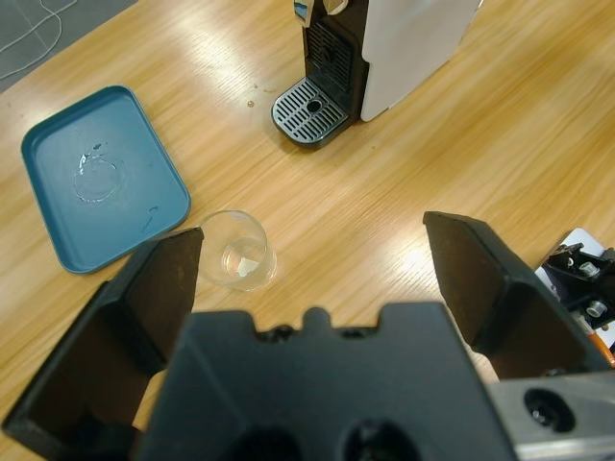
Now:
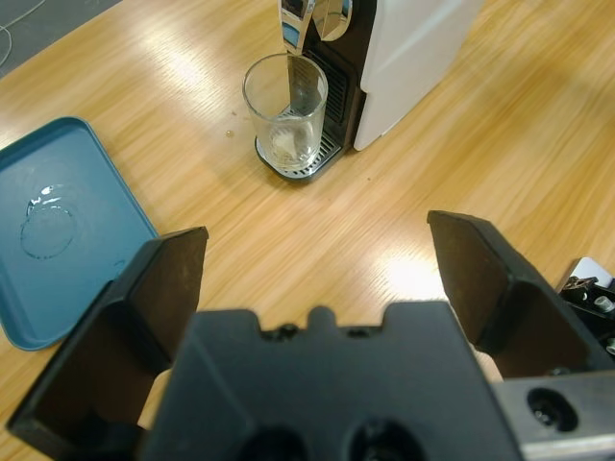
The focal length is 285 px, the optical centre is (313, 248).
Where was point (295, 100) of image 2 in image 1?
[308, 72]
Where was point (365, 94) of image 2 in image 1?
[368, 64]
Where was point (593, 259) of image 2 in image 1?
[586, 231]
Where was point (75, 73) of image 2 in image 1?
[122, 49]
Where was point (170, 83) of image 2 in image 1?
[202, 58]
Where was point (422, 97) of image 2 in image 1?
[430, 73]
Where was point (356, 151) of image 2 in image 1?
[363, 121]
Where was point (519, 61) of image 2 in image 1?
[531, 42]
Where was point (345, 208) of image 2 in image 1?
[349, 173]
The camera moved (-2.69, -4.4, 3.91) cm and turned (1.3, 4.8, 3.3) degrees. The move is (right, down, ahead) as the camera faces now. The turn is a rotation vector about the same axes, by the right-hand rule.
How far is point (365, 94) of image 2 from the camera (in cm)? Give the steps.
Same point in image 1: (368, 64)
Lens distortion: small
With the camera's turn undone = (368, 64) rotated by (-1.3, -4.8, -3.3) degrees = (333, 73)
Parallax in x = 333 - 365 = -32 px
Pixels from centre = 333 - 313 = 20 px
Depth = (focal length × move right - pixels from centre × move ahead) / parallax = (285 × (-2.69) - 20 × 3.91) / (-32) = (-766.65 - 78.2) / (-32) = -844.85 / (-32) = 26.4 cm
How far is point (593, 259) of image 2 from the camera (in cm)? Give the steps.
Same point in image 1: (586, 231)
Lens distortion: small
With the camera's turn undone = (586, 231) rotated by (-1.3, -4.8, -3.3) degrees = (542, 225)
Parallax in x = 542 - 593 = -51 px
Pixels from centre = 542 - 313 = 229 px
Depth = (focal length × move right - pixels from centre × move ahead) / parallax = (285 × (-2.69) - 229 × 3.91) / (-51) = (-766.65 - 895.39) / (-51) = -1662.04 / (-51) = 32.6 cm
